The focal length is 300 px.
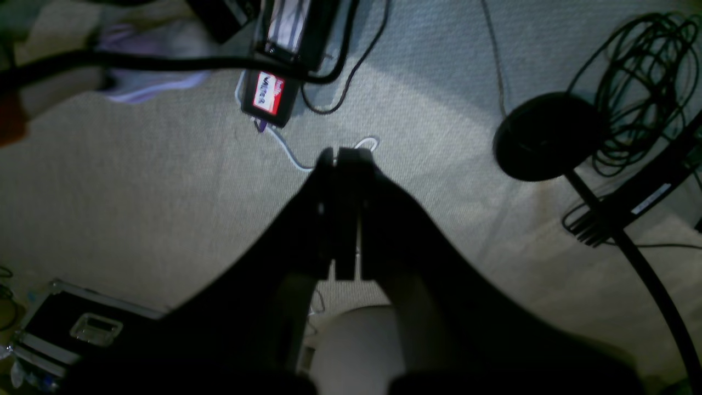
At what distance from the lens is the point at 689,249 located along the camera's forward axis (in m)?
0.356

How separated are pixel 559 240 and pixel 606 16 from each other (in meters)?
0.259

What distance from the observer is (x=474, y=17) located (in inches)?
9.30

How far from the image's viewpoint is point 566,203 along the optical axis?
34.8cm

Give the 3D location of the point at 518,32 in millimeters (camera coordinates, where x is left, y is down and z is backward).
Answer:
(-133, -131, -237)

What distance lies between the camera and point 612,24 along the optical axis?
0.753 ft

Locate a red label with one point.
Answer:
(269, 96)

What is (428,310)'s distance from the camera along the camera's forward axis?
0.062 m

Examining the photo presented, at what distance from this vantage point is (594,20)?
228mm

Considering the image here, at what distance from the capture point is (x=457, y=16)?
0.237 metres

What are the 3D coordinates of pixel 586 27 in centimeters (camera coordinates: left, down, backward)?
(-18.4, -13.3, -23.2)

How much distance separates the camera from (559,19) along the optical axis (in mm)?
229
